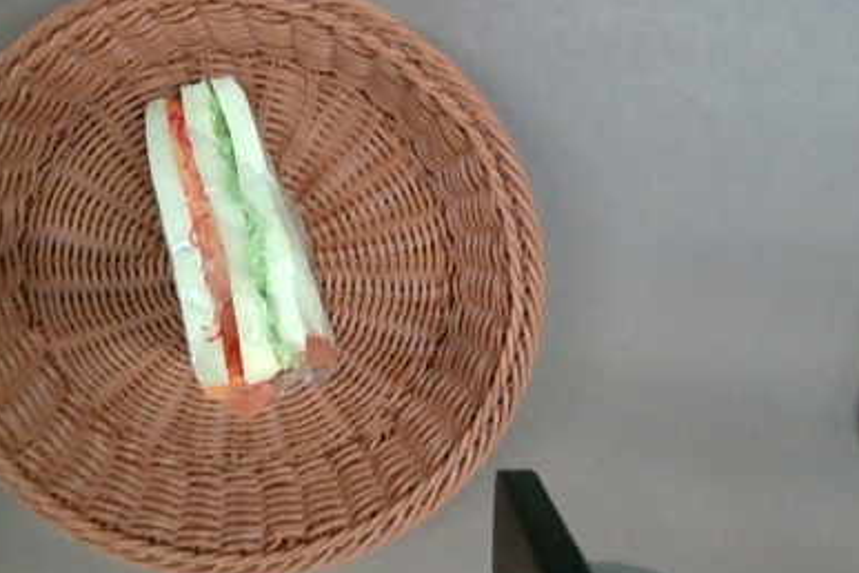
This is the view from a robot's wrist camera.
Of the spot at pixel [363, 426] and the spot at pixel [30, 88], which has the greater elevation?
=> spot at pixel [30, 88]
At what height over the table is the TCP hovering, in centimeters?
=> 28.9
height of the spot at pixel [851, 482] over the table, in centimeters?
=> 0.0
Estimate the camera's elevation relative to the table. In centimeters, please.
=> 44.0
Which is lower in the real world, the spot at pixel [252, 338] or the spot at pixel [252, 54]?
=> spot at pixel [252, 54]
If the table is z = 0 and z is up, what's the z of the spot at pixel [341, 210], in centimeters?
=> 1.8
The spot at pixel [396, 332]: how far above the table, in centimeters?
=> 1.6
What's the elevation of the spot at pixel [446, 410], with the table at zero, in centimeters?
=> 3.8
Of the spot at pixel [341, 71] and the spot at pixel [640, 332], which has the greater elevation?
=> spot at pixel [341, 71]
